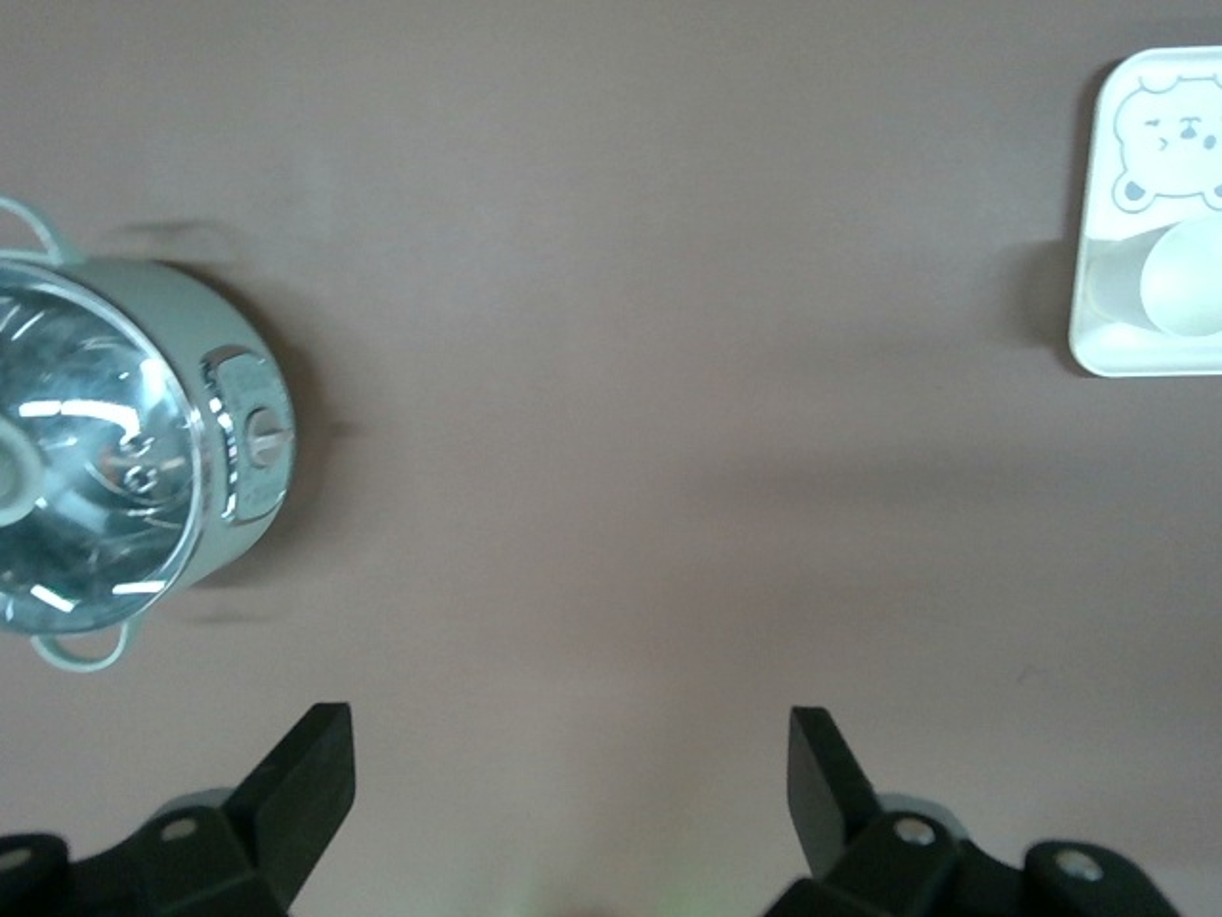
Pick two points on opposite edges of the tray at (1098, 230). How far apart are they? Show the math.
Real size ≈ 22.2 cm
Opposite edges: (1144, 50), (1144, 377)
Size in pixels = 377 - 50 = 327 px
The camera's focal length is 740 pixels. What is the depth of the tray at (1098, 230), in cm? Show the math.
Distance from the camera = focal length · real size / size in pixels = 740 · 22.2 / 327 = 50.2 cm
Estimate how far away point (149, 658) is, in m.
0.641
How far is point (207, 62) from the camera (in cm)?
52.8
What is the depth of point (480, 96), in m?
0.527
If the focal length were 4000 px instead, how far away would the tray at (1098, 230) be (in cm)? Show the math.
Distance from the camera = focal length · real size / size in pixels = 4000 · 22.2 / 327 = 271.6 cm
